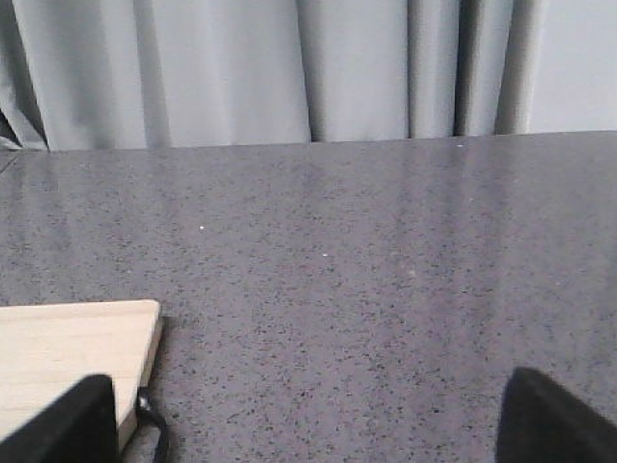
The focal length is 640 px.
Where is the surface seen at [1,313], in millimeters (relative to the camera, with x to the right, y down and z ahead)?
(-201, 54, 428)

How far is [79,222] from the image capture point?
576 mm

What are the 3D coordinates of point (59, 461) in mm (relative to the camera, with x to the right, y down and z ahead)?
(-34, 31, 89)

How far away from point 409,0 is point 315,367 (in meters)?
0.424

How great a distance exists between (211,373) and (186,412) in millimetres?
33

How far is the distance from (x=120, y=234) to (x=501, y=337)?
324 mm

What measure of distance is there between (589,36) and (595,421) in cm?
68.3

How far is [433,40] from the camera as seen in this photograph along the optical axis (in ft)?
2.205

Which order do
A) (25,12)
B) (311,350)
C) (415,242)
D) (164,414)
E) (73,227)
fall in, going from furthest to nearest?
(25,12)
(73,227)
(415,242)
(311,350)
(164,414)

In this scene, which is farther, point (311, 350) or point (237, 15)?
point (237, 15)

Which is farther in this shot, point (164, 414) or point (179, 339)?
point (179, 339)

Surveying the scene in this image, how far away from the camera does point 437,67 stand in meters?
0.688

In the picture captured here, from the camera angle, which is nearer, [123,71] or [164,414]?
[164,414]

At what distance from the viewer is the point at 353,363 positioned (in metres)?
0.399

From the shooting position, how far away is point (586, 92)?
0.716m

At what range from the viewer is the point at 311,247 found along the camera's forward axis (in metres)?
0.525

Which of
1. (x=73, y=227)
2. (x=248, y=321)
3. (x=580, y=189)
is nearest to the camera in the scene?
(x=248, y=321)

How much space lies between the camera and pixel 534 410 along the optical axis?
0.100 meters

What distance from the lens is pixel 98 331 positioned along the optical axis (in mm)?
407

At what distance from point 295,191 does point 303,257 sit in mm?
123

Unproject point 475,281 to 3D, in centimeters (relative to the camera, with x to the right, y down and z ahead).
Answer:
(12.3, 3.7, 47.5)

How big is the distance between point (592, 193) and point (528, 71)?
177 mm

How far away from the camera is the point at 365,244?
527 mm
